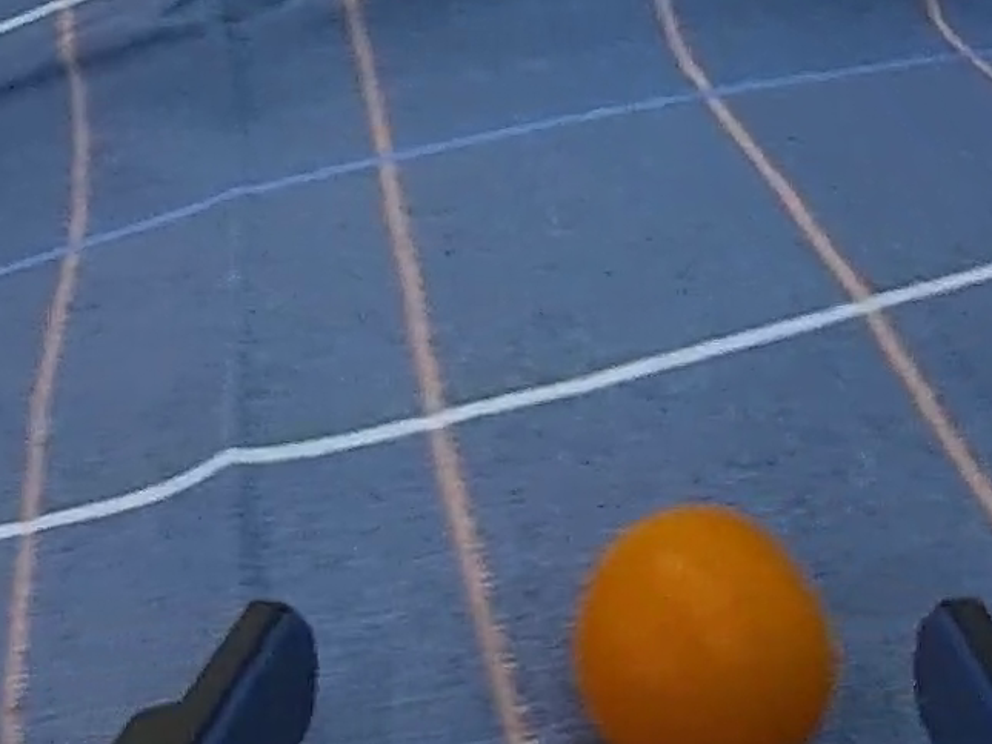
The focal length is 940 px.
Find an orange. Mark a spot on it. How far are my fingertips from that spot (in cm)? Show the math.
Where the fingertips would meet: pixel (611, 611), depth ≈ 13.1 cm
Orange: pixel (702, 644), depth ≈ 11.3 cm
Forward = object depth − fingertip depth = 11.3 − 13.1 = -1.8 cm
Right of the fingertips ≈ 1.1 cm
Down from the fingertips ≈ 0.0 cm
Distance = √(forward² + right² + down²) = √((-1.8)² + 1.1² + 0.0²) = 2.1 cm
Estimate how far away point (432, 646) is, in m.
0.143
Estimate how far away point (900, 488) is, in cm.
15.9
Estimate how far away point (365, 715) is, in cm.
13.5
